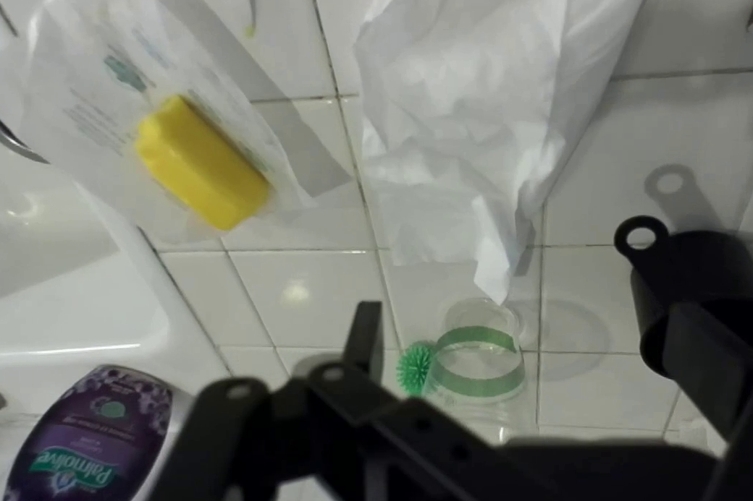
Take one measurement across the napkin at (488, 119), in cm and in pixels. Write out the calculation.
Physical size ≈ 12.2 cm
Edge pixels: (359, 69), (570, 151)
Apparent size = sqrt((570 - 359)^2 + (151 - 69)^2) = 226 px
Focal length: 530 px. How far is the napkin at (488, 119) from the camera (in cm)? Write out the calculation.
Distance = focal length * physical size / apparent size = 530 * 12.2 / 226 = 28.6 cm
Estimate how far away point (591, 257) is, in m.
0.347
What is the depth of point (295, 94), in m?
0.292
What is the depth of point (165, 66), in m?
0.281
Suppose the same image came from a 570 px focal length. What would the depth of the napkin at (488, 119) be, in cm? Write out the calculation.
Distance = focal length * physical size / apparent size = 570 * 12.2 / 226 = 30.8 cm
